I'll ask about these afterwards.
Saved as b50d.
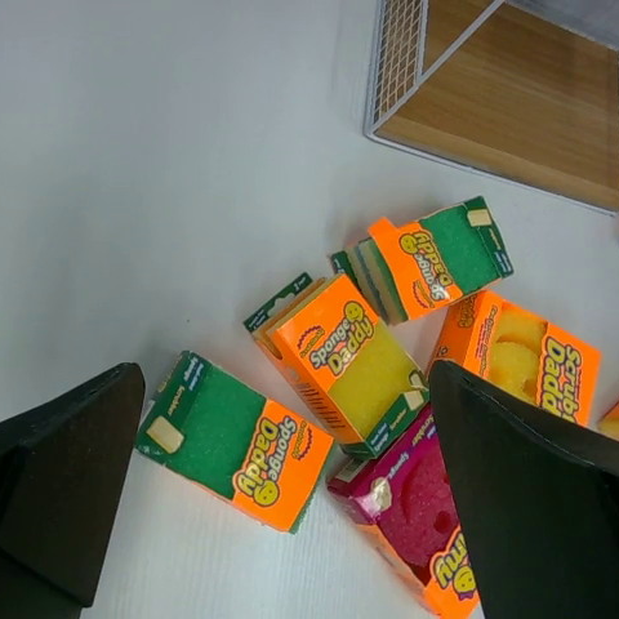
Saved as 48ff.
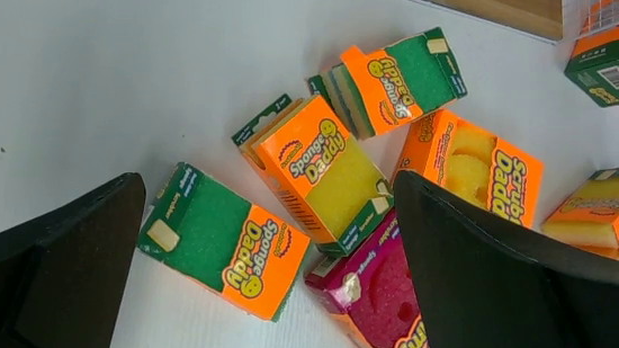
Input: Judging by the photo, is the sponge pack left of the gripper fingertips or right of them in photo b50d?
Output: Left.
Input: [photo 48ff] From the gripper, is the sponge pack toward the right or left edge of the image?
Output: Left.
